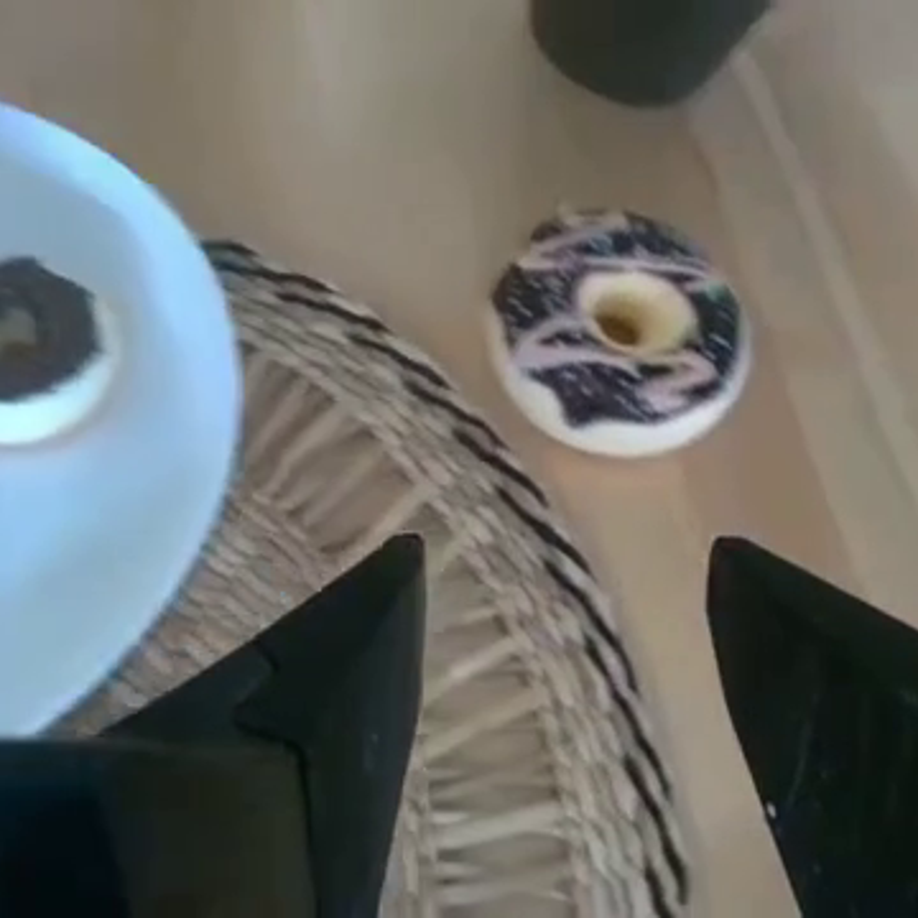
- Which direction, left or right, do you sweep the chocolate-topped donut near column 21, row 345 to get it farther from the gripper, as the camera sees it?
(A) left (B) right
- A
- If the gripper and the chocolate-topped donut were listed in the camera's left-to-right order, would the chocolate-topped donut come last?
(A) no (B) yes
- A
